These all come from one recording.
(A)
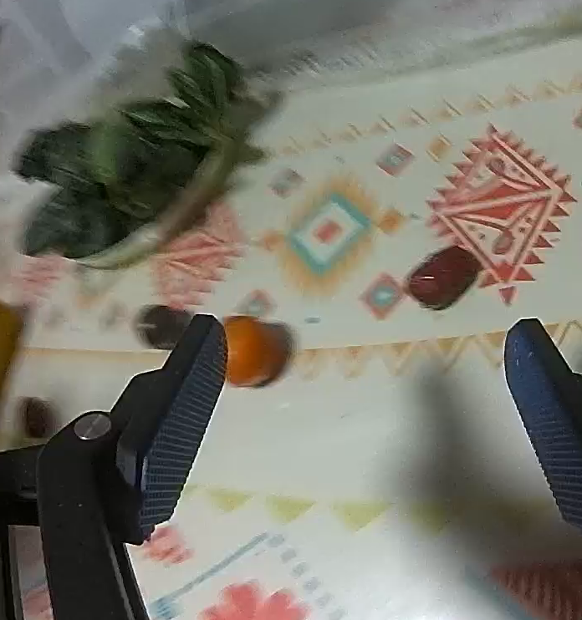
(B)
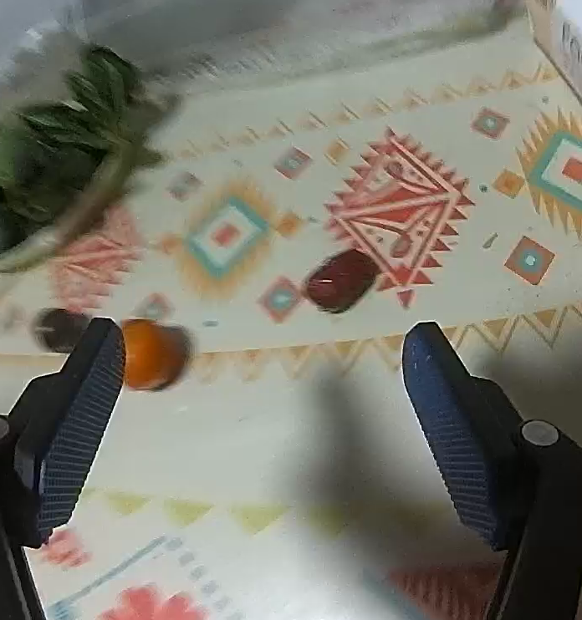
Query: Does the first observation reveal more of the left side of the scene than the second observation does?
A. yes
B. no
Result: A. yes
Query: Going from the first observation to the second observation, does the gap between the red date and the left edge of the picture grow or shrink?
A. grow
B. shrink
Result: B. shrink
